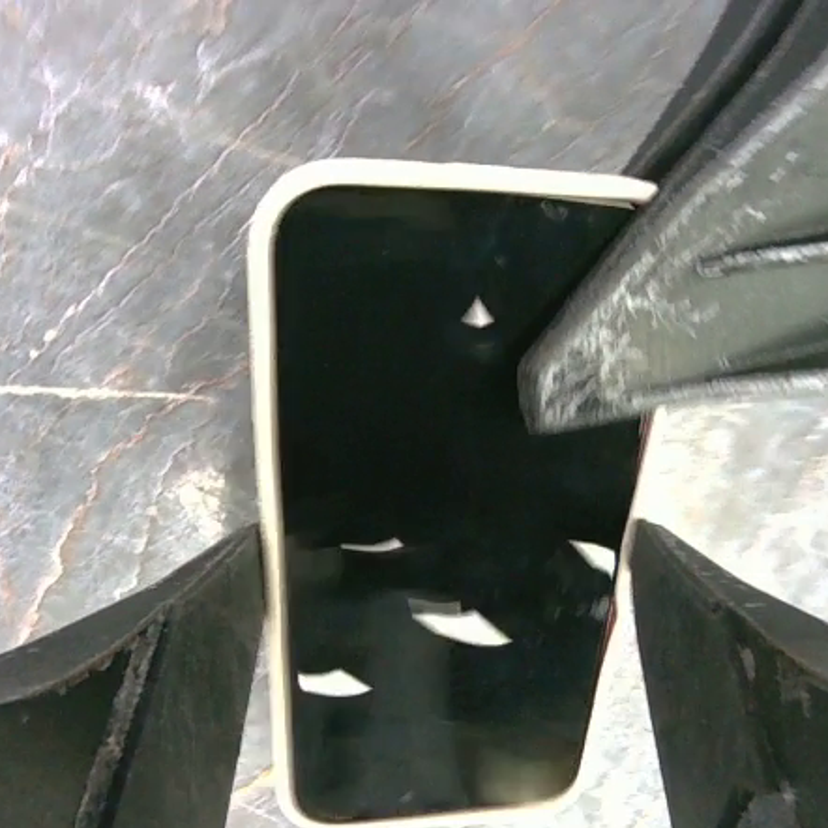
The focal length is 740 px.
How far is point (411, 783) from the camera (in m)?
0.168
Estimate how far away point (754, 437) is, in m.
0.267
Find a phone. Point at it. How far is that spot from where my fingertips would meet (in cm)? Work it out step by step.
Where the fingertips would meet: at (452, 544), depth ≈ 14.9 cm
Phone: at (443, 542), depth ≈ 14.4 cm
Ahead = object depth - fingertip depth = 14.4 - 14.9 = -0.5 cm
Right of the fingertips ≈ -0.2 cm
Down from the fingertips ≈ -0.1 cm
Straight-line distance = √(ahead² + right² + down²) = √((-0.5)² + (-0.2)² + (-0.1)²) = 0.5 cm
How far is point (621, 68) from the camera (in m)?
0.241
